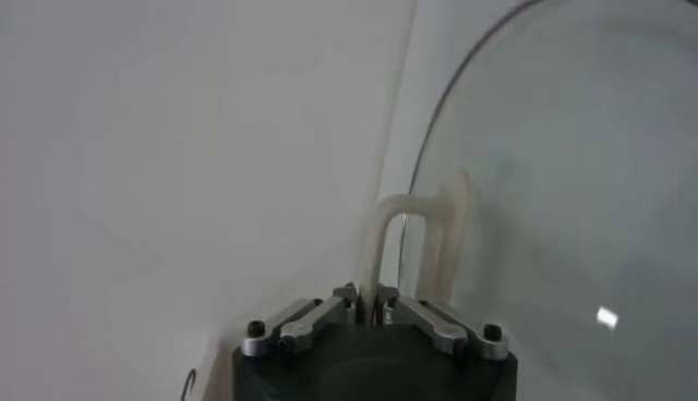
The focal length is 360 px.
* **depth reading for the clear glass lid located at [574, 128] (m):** 0.15
